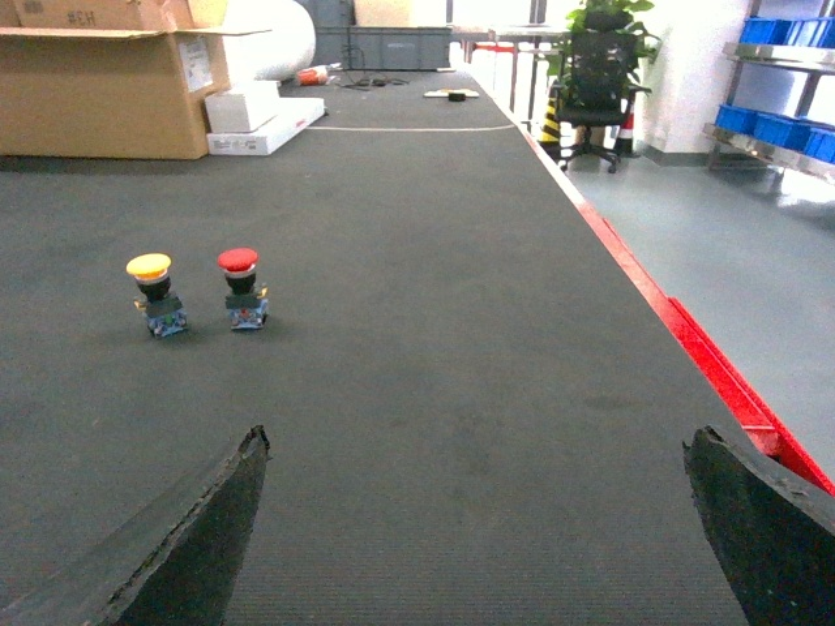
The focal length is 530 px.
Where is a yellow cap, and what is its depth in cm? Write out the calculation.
Location: (149, 266)
Opposite edges: (127, 266), (168, 266)
Apparent size = 168 − 127 = 41 px
Physical size ≈ 3.9 cm
Depth = focal length × physical size ÷ apparent size = 530 × 3.9 ÷ 41 = 50.4 cm
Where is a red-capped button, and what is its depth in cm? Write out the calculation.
Location: (239, 260)
Opposite edges: (218, 260), (257, 260)
Apparent size = 257 − 218 = 39 px
Physical size ≈ 3.8 cm
Depth = focal length × physical size ÷ apparent size = 530 × 3.8 ÷ 39 = 51.6 cm
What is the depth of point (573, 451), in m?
0.399
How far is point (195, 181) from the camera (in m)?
1.005
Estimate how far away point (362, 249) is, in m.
0.733
